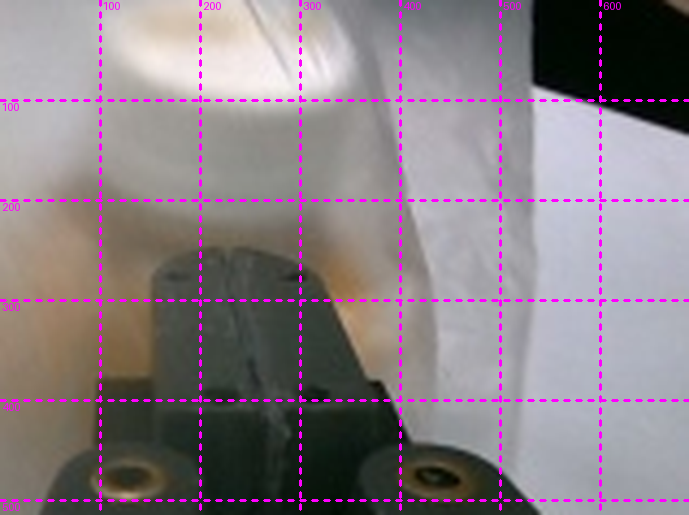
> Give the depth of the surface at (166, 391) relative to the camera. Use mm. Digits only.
81
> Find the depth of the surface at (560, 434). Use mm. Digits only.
312
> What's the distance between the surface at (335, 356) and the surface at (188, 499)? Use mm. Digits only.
25
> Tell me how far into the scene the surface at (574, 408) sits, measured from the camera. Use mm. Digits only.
323
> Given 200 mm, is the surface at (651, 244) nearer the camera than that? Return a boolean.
false
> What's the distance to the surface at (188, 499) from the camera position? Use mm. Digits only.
68
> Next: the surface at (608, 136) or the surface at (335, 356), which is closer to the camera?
surface at (335, 356)
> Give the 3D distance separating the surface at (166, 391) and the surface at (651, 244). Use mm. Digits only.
357
